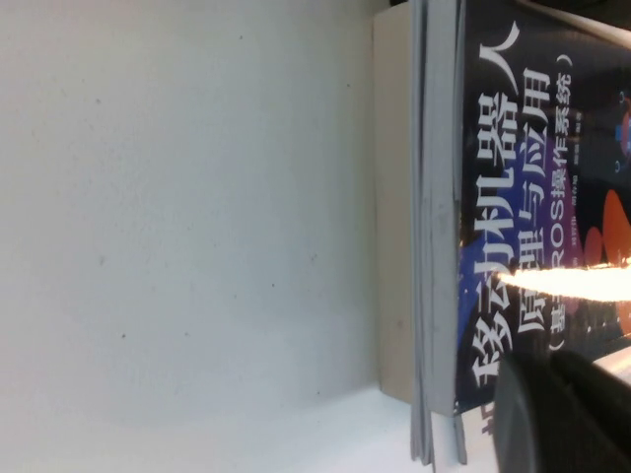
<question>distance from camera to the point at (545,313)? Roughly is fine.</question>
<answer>0.29 meters.</answer>
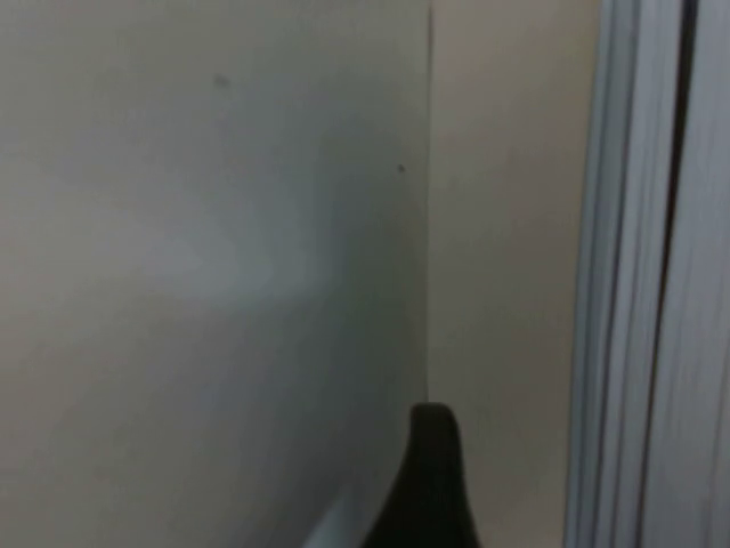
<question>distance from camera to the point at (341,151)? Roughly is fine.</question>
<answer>0.12 meters.</answer>
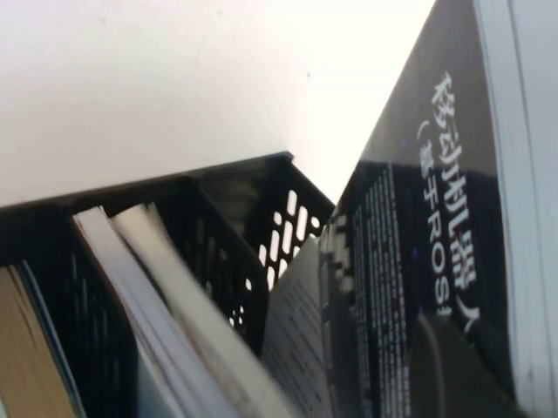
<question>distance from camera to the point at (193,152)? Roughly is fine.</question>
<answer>0.35 meters.</answer>
